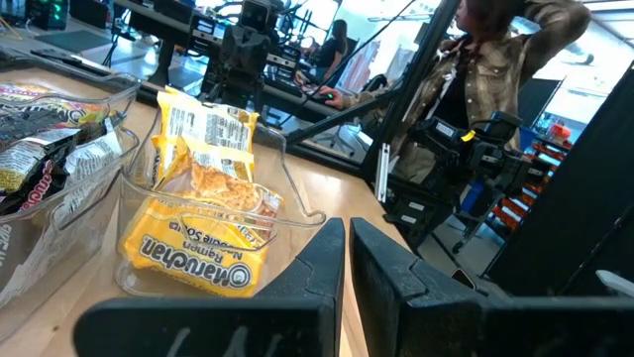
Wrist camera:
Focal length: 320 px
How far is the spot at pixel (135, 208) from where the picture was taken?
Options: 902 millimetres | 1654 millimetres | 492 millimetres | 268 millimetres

268 millimetres

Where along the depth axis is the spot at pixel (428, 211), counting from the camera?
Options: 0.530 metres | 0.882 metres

0.882 metres

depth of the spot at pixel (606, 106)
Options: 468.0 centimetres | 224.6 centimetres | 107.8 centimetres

224.6 centimetres

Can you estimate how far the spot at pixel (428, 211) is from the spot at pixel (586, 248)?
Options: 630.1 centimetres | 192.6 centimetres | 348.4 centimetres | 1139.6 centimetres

192.6 centimetres

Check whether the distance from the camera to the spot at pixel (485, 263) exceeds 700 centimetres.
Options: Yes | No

No

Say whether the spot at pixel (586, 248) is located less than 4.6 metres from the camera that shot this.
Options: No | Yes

Yes

